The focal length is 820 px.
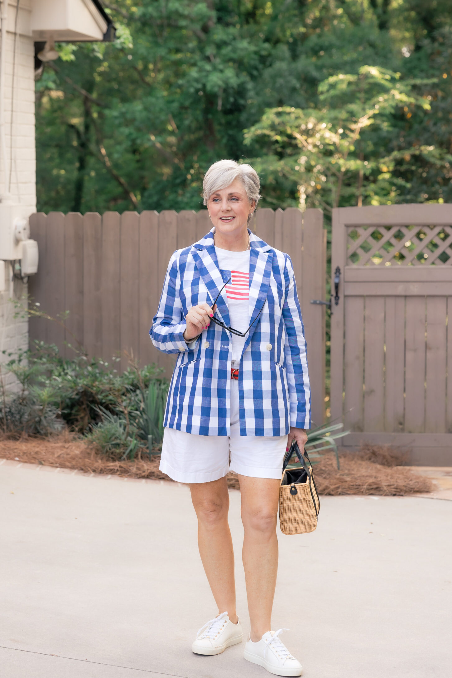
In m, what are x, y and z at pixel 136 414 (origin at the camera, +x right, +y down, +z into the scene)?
(-0.65, 0.55, 6.00)

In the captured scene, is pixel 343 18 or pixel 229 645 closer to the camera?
pixel 229 645

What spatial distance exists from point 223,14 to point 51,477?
12090 mm

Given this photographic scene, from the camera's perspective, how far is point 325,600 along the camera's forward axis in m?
3.58

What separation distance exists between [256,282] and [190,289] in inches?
9.4

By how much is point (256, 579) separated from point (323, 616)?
0.63 meters

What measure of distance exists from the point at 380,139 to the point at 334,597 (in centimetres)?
1139

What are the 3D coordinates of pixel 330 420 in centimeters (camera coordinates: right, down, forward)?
(82, 63, 640)

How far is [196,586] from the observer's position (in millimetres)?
3668

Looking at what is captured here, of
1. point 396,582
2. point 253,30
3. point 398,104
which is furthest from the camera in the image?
point 253,30

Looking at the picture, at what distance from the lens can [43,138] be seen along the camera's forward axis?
18.8 meters

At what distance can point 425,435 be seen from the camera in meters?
6.43

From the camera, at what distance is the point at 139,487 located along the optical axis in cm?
520

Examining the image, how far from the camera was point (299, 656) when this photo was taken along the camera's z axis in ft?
10.1

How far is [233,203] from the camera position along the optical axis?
115 inches

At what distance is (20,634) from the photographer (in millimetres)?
3131

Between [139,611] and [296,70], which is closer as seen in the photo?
[139,611]

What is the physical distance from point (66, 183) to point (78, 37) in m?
11.7

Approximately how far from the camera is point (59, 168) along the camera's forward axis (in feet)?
61.9

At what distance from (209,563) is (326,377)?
24.6 feet

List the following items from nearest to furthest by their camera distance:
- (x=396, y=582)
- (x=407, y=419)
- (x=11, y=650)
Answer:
(x=11, y=650) → (x=396, y=582) → (x=407, y=419)

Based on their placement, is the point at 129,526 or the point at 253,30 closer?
the point at 129,526

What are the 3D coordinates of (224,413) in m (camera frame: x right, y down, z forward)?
(-0.01, 0.26, 2.89)
